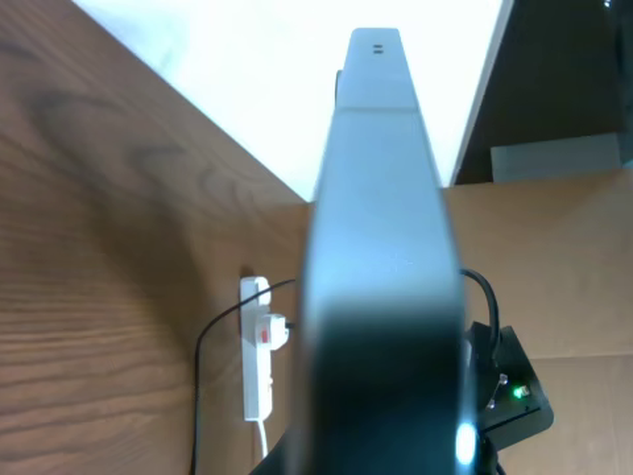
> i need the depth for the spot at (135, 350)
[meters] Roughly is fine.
0.41 m
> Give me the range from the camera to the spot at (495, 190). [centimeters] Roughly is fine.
95 cm
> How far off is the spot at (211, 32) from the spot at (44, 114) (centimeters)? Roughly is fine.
17 cm
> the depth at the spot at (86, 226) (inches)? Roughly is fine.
14 in
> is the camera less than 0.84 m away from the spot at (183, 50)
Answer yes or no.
yes
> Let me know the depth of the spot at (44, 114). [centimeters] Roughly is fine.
33 cm
